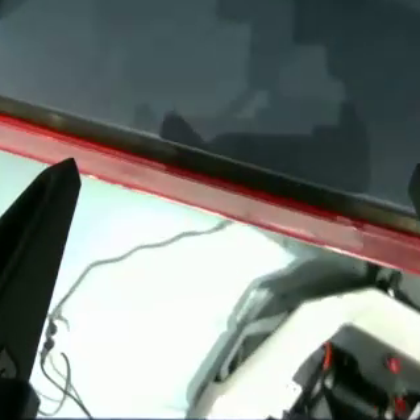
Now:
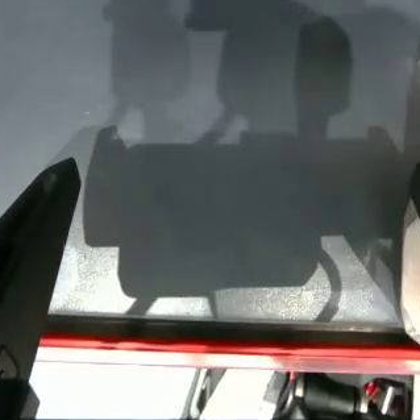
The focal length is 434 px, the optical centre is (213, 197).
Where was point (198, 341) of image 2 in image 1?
[358, 215]
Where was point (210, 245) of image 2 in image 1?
[390, 136]
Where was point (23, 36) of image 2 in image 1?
out of view
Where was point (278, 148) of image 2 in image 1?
out of view
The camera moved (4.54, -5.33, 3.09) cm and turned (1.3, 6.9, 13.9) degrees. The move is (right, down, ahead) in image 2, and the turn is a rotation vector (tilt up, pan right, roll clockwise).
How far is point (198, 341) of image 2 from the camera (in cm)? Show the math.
Same point in image 1: (358, 215)
Lens distortion: small
With the camera's turn undone = (358, 215) rotated by (-1.3, -6.9, -13.9) degrees = (304, 196)
Disparity in y = 196 − 341 = -145 px
Pixels from centre = 196 − 197 = -1 px
Depth = (focal length × move down − pixels from centre × move ahead) ÷ disparity = (434 × (-5.33) − (-1) × 3.09) ÷ (-145) = (-2313.22 − (-3.09)) ÷ (-145) = -2310.13 ÷ (-145) = 15.9 cm
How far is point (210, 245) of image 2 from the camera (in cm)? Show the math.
Same point in image 1: (390, 136)
Lens distortion: small
With the camera's turn undone = (390, 136) rotated by (-1.3, -6.9, -13.9) degrees = (314, 115)
Disparity in y = 115 − 245 = -130 px
Pixels from centre = 115 − 197 = -82 px
Depth = (focal length × move down − pixels from centre × move ahead) ÷ disparity = (434 × (-5.33) − (-82) × 3.09) ÷ (-130) = (-2313.22 − (-253.38)) ÷ (-130) = -2059.84 ÷ (-130) = 15.8 cm
